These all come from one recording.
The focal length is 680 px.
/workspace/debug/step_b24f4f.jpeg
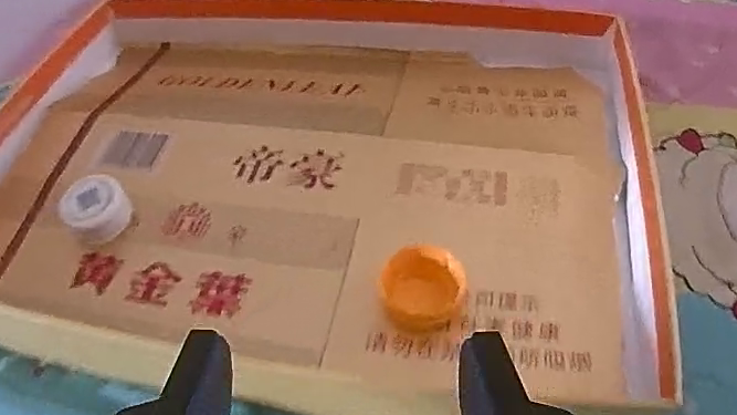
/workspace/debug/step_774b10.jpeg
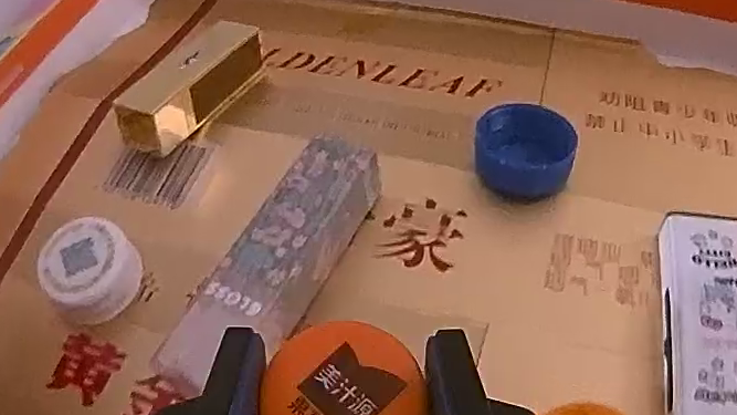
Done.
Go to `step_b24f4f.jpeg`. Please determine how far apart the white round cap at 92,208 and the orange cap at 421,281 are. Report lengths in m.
Around 0.138 meters.
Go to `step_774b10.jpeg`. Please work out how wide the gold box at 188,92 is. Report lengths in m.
Around 0.027 meters, I'd say.
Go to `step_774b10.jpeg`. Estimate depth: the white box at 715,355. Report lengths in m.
It's 0.143 meters away.
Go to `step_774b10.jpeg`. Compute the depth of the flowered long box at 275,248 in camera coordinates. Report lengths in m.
Somewhere near 0.167 meters.
